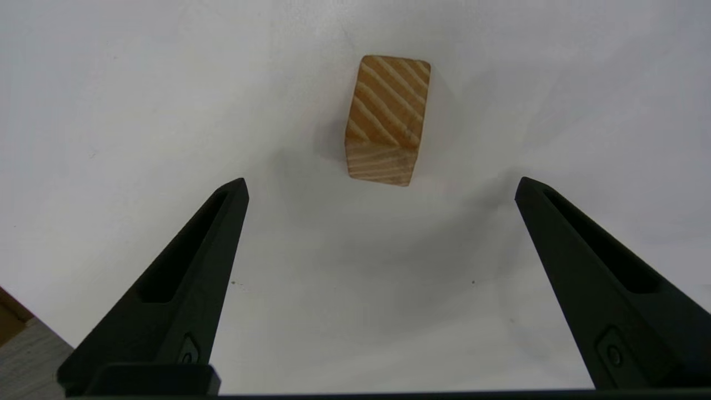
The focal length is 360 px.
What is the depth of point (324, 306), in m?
0.19
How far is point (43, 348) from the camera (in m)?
1.53
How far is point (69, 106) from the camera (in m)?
0.16
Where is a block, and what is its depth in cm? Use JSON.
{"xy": [386, 117], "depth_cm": 12.2}
